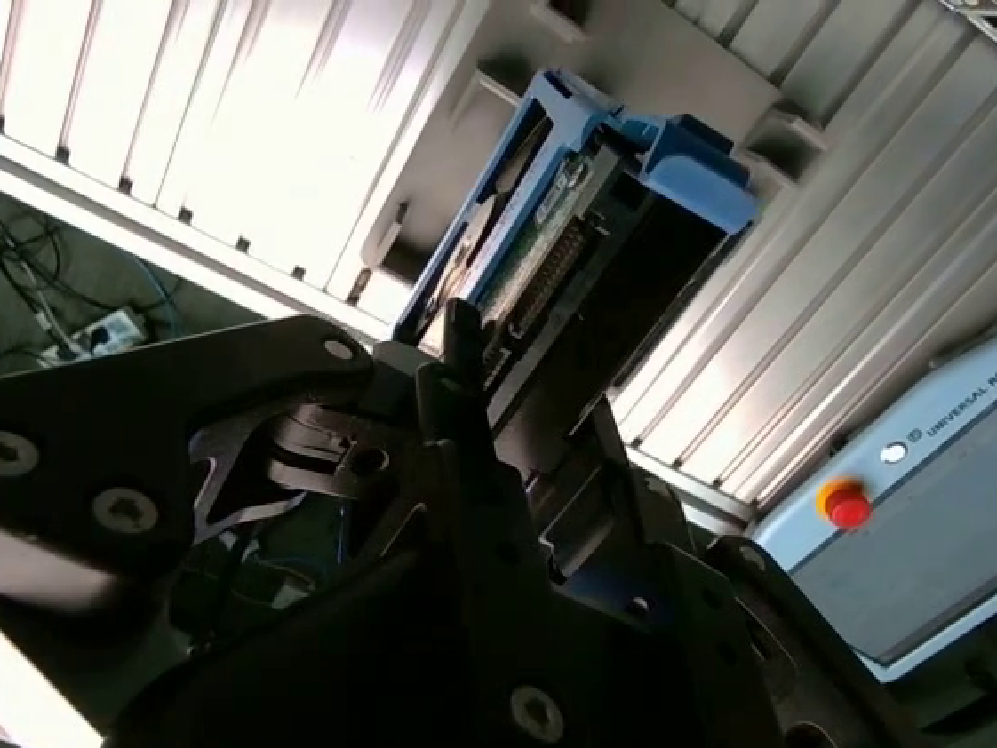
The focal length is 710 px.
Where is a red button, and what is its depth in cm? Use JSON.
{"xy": [846, 507], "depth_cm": 50.5}
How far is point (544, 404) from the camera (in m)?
0.134
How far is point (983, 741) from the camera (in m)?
1.985
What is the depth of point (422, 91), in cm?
41.4
